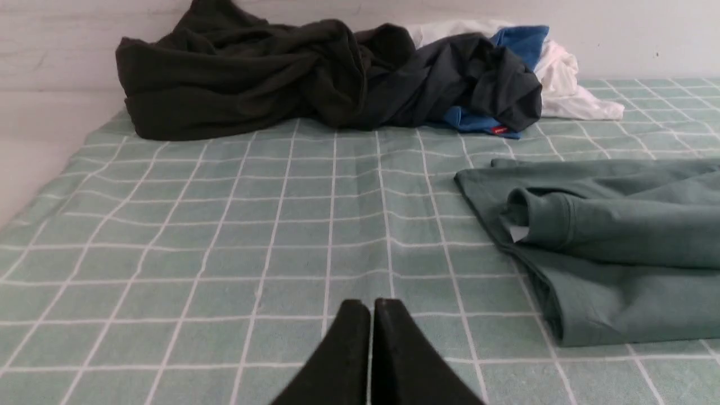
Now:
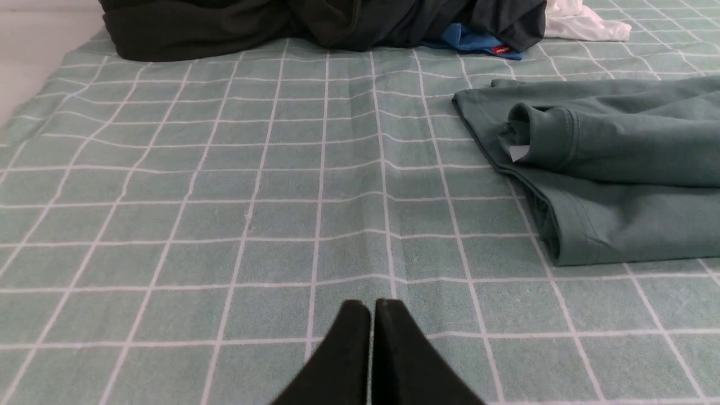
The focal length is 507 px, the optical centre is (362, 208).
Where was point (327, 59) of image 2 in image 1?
[335, 139]
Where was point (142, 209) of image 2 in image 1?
[156, 287]
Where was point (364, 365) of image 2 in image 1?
on the gripper
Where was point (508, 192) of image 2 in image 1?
[511, 270]
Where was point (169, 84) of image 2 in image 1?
[185, 163]
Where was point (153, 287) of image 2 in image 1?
[165, 366]
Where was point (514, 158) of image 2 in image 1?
[515, 239]
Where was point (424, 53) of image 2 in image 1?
[427, 133]
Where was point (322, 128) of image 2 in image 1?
[330, 206]
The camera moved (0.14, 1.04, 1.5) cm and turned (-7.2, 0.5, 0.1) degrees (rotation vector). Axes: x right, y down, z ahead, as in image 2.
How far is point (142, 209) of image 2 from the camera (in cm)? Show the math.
Same point in image 1: (156, 287)
Lens distortion: small
Without the rotation = (156, 287) rotated by (7.2, -0.5, -0.1) degrees = (153, 223)
Parallax in y = 223 - 209 = 14 px
Pixels from centre = 223 - 208 = 15 px
Depth = (focal length × move down - pixels from centre × move ahead) / parallax = (507 × 1.04 - 15 × 1.5) / 14 = (527.28 - 22.5) / 14 = 504.78 / 14 = 36.1 cm
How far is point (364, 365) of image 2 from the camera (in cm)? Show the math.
Same point in image 1: it moves with the camera, so can't triangulate
Depth ≈ 8.7 cm
